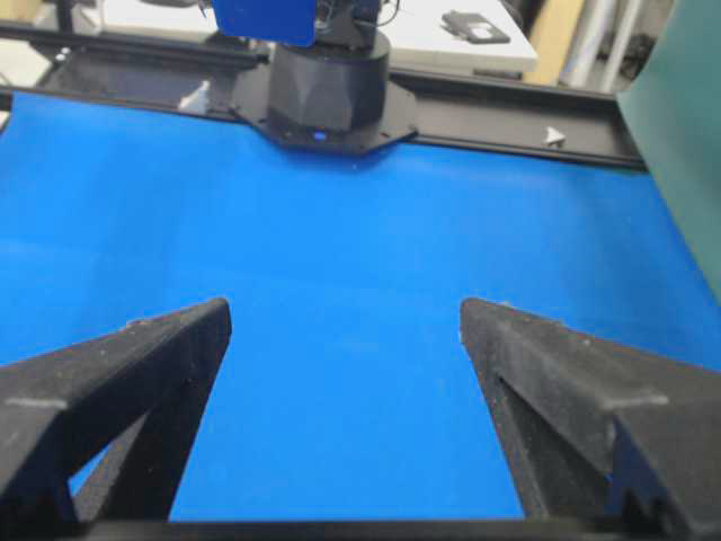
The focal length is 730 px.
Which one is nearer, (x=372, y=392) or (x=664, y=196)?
(x=372, y=392)

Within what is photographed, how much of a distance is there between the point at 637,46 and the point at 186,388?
292.5 cm

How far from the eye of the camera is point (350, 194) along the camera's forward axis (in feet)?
2.29

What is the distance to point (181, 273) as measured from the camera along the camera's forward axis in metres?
0.57

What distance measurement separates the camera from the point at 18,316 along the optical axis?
0.51 meters

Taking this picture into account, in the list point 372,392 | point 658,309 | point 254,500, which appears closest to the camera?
point 254,500

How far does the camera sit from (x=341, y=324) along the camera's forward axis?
1.844 ft

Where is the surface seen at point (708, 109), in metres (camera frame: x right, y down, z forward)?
(0.342, -0.166, 0.709)

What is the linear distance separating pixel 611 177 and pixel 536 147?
3.33 inches

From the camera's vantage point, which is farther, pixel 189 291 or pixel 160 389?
pixel 189 291

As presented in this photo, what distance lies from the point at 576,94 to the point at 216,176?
472mm

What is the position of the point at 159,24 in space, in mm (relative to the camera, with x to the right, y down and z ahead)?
(-271, -355, 1015)

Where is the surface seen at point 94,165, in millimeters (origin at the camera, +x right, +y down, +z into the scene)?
(-237, -105, 664)

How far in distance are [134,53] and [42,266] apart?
1.301 ft

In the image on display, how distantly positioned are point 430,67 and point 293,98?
0.46 m

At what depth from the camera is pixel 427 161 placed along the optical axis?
0.75 metres

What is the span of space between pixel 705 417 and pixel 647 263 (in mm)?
630

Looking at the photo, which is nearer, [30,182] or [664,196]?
[30,182]

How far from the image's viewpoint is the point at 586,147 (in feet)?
2.71

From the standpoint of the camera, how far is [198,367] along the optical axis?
137 mm

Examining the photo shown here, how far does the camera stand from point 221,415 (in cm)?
47.6

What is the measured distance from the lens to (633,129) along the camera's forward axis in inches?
33.46

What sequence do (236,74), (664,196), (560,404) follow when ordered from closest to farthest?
1. (560,404)
2. (664,196)
3. (236,74)
